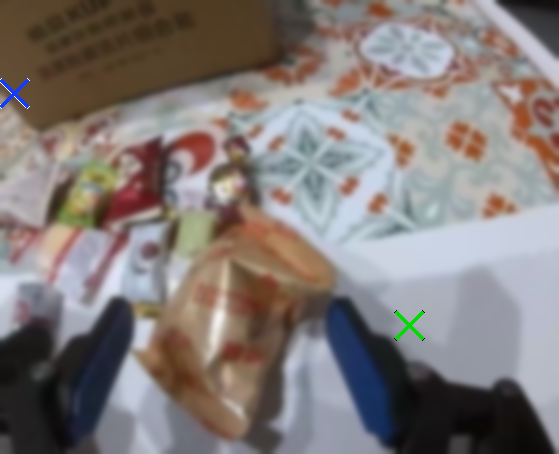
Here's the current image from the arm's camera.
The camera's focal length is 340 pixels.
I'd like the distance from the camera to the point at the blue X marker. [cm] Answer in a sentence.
That's 20 centimetres.
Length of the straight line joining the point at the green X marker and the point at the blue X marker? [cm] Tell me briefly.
32 centimetres or so.
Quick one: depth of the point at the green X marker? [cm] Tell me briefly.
Looks like 13 centimetres.
